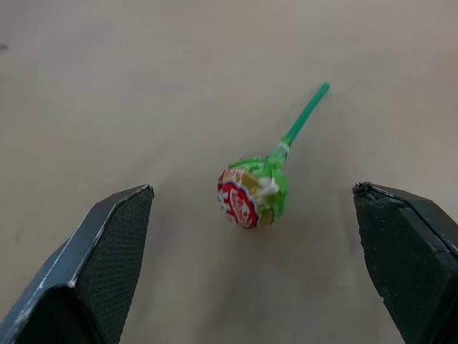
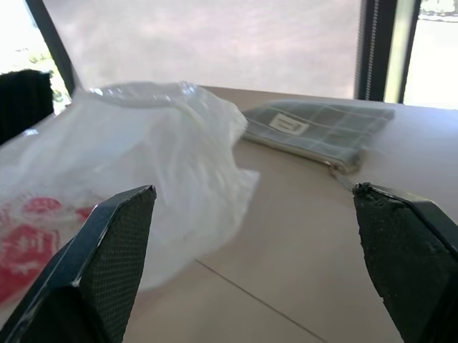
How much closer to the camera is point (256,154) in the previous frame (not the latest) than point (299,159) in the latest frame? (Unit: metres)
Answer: 0.215 meters
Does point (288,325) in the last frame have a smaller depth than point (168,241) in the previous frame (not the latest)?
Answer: no
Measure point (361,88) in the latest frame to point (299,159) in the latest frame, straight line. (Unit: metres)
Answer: ~0.439 meters
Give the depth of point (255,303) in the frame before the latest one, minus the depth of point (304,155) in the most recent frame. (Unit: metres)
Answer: -0.238 meters
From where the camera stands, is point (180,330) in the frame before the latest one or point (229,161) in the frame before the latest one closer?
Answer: point (180,330) in the frame before the latest one
